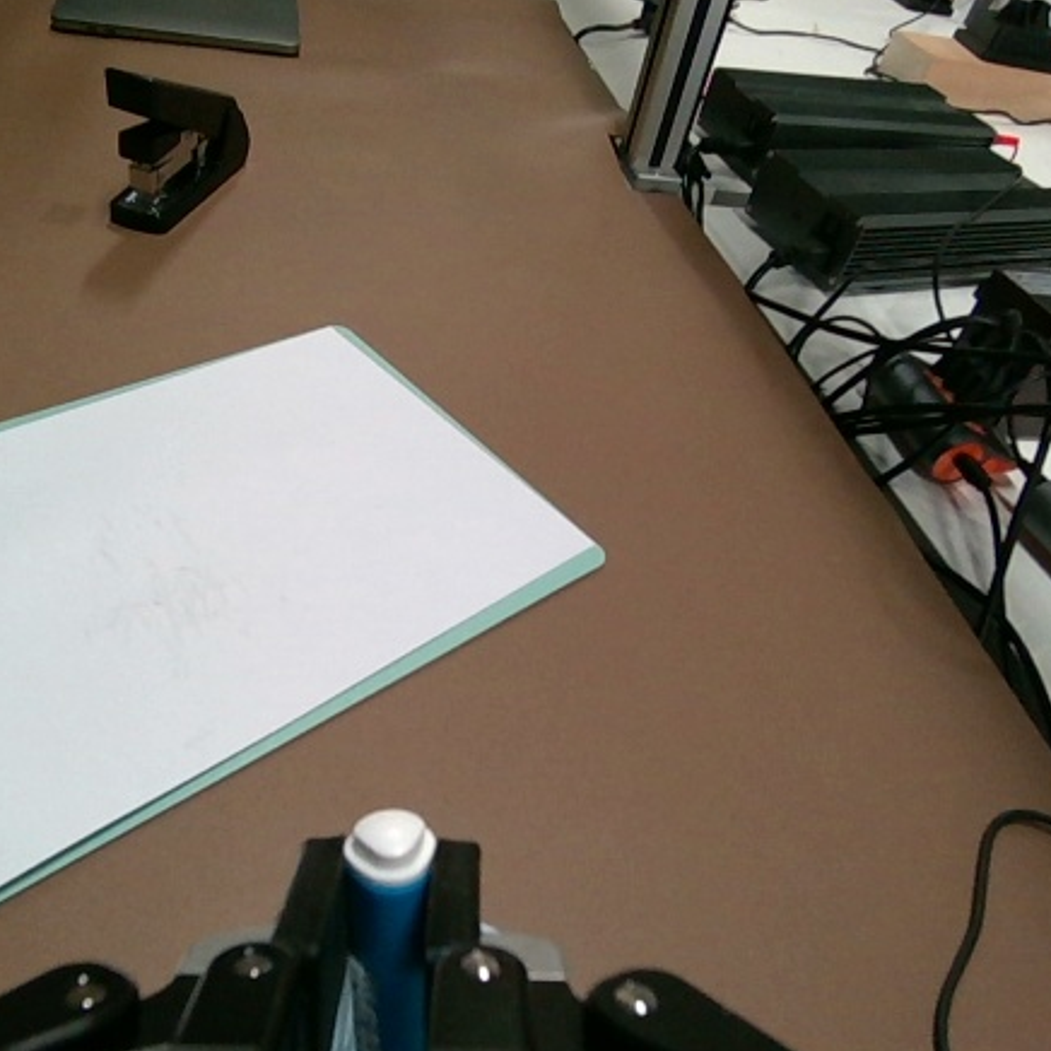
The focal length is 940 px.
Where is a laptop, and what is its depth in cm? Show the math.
Pixel: (254, 27)
Edge pixels: (51, 18), (297, 18)
Apparent size = 297 - 51 = 246 px
Actual size ≈ 22.0 cm
Distance = focal length · actual size / apparent size = 940 · 22.0 / 246 = 84.1 cm
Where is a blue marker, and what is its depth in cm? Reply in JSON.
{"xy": [389, 849], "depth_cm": 14.3}
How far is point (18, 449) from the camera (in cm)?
42.6
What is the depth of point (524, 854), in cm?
32.8
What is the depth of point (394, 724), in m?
0.36
